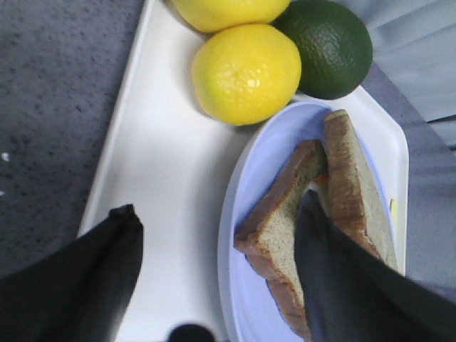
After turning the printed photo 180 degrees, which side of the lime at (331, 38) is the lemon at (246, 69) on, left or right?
right
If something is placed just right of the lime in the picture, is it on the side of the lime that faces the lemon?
no
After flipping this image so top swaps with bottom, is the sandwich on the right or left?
right
